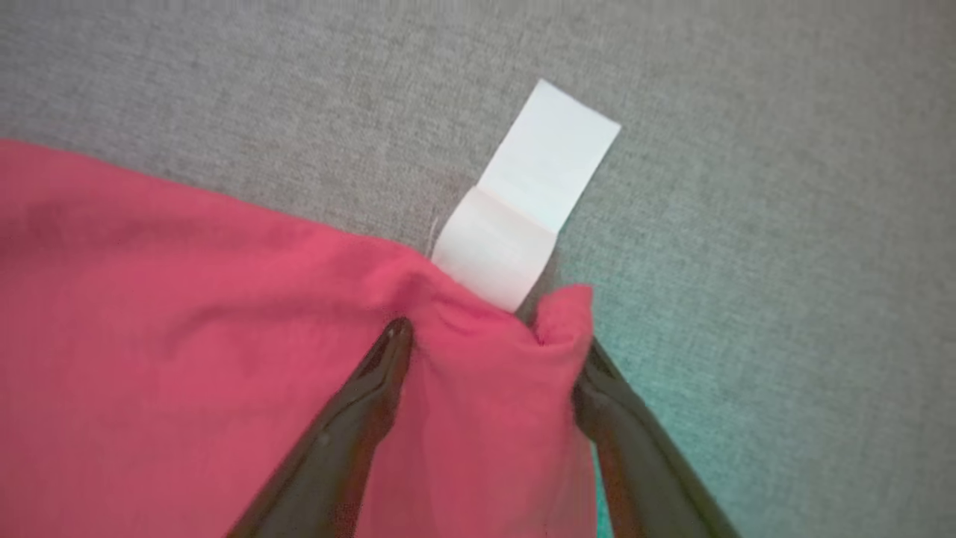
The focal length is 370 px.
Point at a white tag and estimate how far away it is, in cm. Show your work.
Location: (499, 232)
Edge pixels: (469, 288), (579, 103)
Size in pixels = sqrt((579 - 469)^2 + (288 - 103)^2) = 215 px
Actual size: about 5.9 cm
Depth = focal length * actual size / size in pixels = 370 * 5.9 / 215 = 10.2 cm
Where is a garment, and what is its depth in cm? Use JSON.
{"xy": [197, 308], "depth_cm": 10.2}
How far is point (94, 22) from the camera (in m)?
0.096
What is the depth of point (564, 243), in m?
0.100
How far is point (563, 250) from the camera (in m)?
0.100
